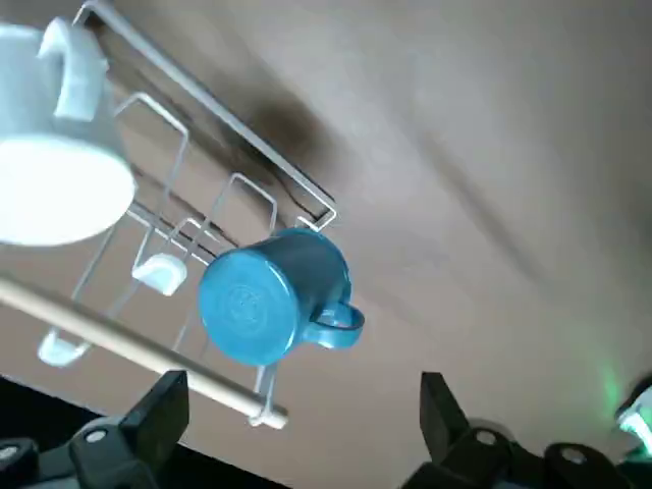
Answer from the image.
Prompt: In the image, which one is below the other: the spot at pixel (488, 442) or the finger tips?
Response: the spot at pixel (488, 442)

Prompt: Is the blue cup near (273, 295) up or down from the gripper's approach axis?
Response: up

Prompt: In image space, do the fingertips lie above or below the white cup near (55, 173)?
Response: below

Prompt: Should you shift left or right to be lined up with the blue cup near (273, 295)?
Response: left

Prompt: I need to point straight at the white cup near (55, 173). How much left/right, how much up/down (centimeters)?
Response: 10 centimetres to the left, then 8 centimetres up

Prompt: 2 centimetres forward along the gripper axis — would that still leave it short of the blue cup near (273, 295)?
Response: yes

